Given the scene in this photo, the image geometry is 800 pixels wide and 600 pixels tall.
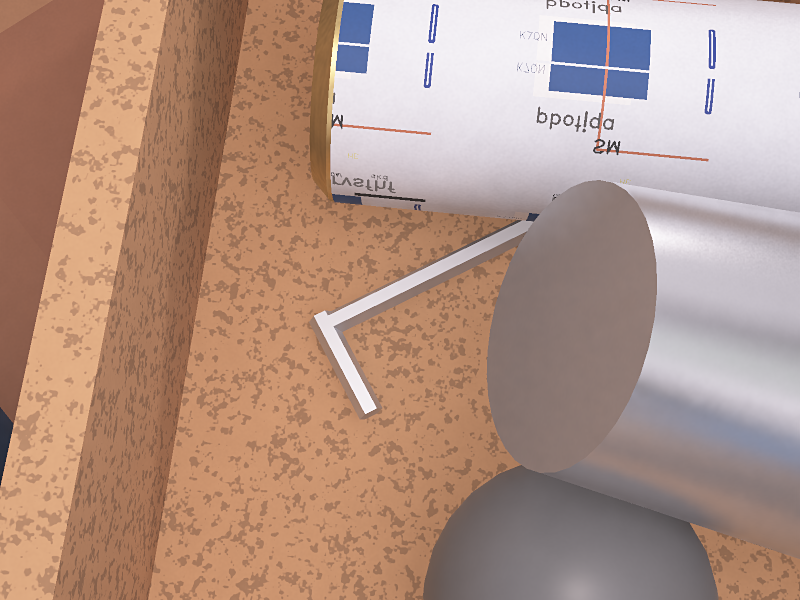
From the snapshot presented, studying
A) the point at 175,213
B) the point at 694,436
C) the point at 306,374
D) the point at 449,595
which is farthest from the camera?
the point at 306,374

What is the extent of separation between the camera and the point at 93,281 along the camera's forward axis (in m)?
0.204

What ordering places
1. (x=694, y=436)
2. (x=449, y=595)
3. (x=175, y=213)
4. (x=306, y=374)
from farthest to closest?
(x=306, y=374), (x=175, y=213), (x=449, y=595), (x=694, y=436)

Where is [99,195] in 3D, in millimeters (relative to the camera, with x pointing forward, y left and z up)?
(209, 54, 19)

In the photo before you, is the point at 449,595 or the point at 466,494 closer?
the point at 449,595

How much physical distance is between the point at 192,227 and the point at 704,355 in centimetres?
13.0

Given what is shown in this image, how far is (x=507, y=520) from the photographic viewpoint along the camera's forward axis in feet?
0.700

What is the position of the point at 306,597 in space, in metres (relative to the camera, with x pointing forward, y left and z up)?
(0.257, 0.021, -0.065)

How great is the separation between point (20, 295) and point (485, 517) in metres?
0.132

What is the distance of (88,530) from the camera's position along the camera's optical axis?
0.667 ft

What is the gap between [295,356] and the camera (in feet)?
0.901

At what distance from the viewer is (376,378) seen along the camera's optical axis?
0.273 metres

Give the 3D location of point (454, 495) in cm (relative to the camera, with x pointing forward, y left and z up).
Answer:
(26.4, -1.2, -4.4)

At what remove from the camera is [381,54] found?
239mm

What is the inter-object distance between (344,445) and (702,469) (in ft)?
0.338

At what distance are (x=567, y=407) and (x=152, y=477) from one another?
10.1 centimetres

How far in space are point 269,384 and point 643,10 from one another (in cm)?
11.7

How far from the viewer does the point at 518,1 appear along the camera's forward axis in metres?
0.244

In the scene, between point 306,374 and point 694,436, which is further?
point 306,374

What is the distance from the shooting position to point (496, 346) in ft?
0.708

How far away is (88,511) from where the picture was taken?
7.96 inches

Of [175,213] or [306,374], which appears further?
[306,374]

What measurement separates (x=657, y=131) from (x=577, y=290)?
59 mm
